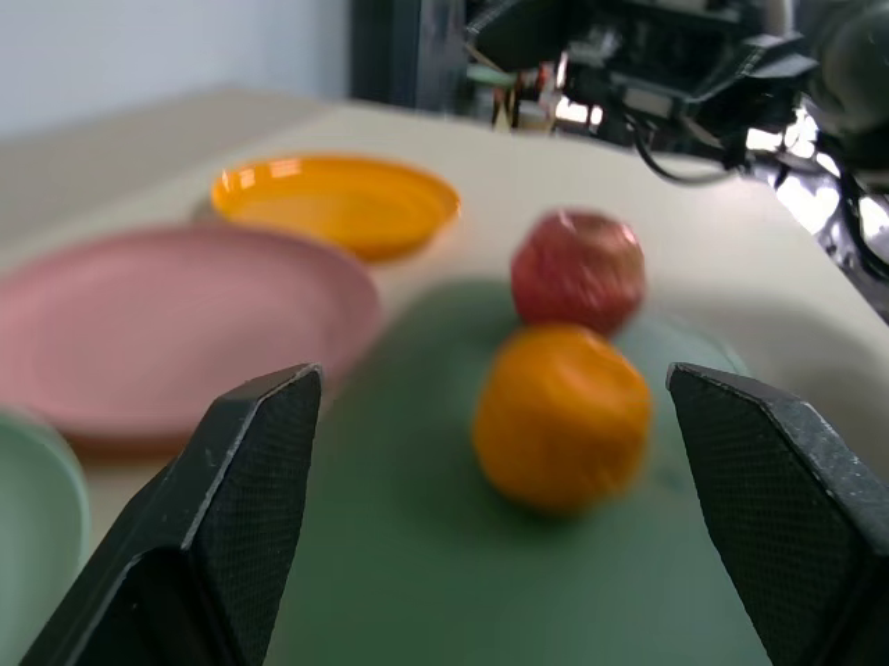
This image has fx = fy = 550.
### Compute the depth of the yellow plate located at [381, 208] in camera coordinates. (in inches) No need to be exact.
18 inches

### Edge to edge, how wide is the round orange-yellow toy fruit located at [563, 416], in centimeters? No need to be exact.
6 centimeters

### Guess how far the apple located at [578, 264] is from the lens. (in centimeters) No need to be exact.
28 centimeters

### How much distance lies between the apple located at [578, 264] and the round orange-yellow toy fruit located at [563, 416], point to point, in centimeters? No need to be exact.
12 centimeters

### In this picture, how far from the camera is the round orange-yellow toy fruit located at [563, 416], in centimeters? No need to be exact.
18 centimeters

